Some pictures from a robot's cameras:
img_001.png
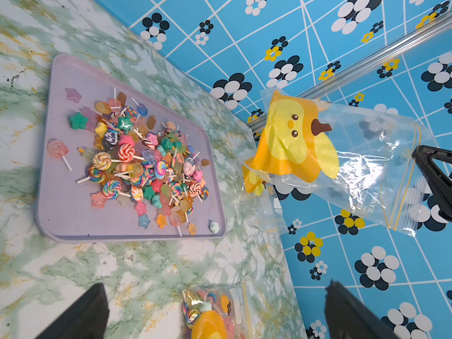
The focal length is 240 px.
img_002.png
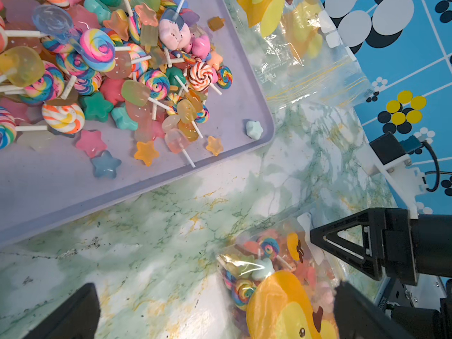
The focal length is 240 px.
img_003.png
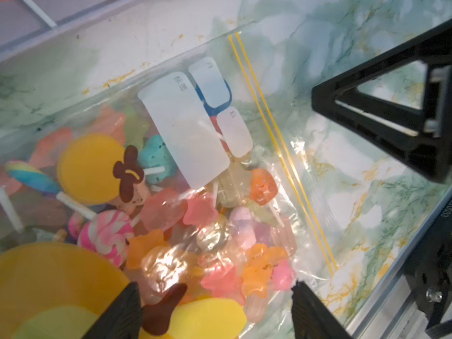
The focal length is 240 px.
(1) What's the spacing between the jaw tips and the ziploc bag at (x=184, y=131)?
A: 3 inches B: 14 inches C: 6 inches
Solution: A
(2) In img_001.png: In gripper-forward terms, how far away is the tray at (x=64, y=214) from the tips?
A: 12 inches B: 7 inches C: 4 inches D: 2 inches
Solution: B
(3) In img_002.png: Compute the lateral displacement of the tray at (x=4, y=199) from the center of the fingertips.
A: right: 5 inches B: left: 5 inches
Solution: B
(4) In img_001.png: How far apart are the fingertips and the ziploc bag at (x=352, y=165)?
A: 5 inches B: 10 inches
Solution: B
